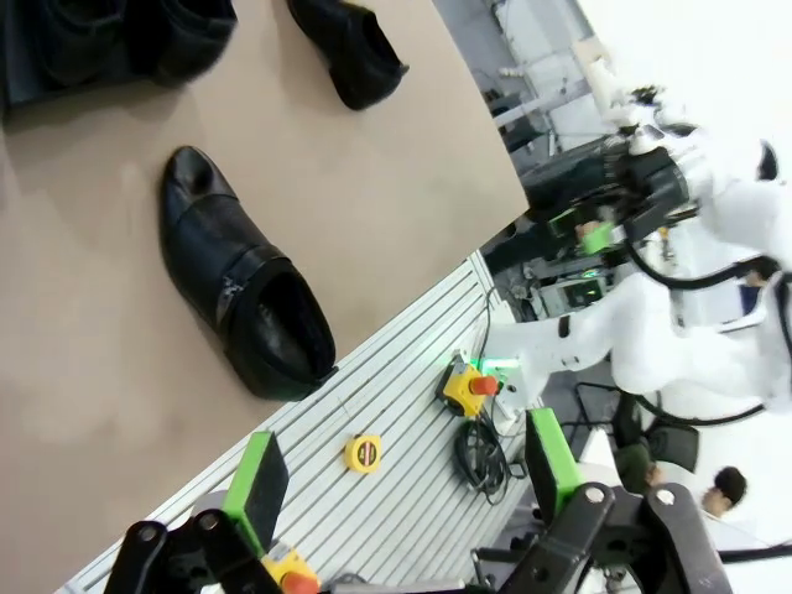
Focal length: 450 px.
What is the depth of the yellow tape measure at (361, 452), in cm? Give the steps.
Physical size ~ 6.1 cm
Edge pixels: (361, 434), (361, 473)
Size in pixels = 473 - 434 = 39 px
Depth = focal length * physical size / size in pixels = 450 * 6.1 / 39 = 70.4 cm
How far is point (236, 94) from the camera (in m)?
0.478
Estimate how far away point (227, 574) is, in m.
0.083
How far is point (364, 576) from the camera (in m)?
0.650
